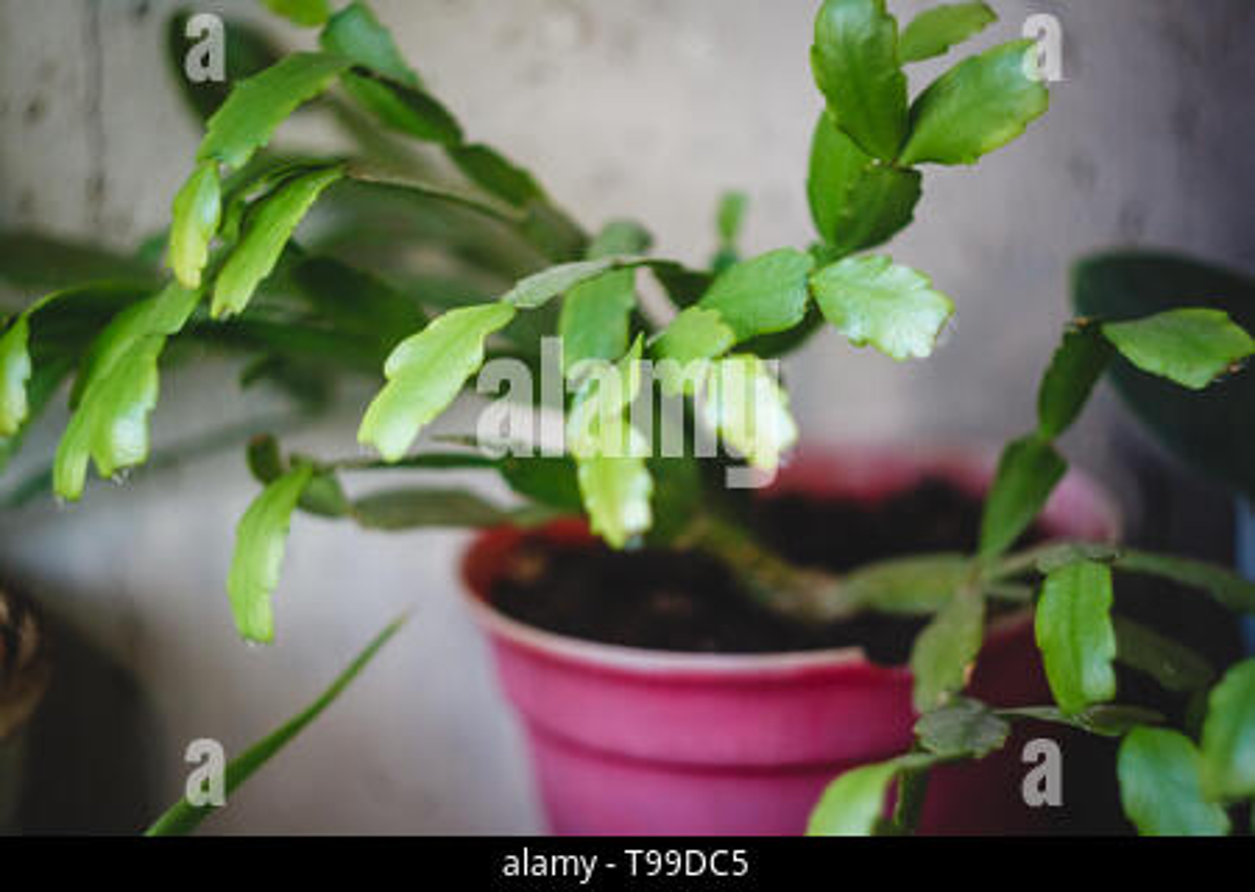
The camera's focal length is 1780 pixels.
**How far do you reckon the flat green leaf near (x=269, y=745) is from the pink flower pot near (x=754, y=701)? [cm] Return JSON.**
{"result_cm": 9.8}

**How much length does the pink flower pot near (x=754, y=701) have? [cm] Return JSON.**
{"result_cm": 13.0}

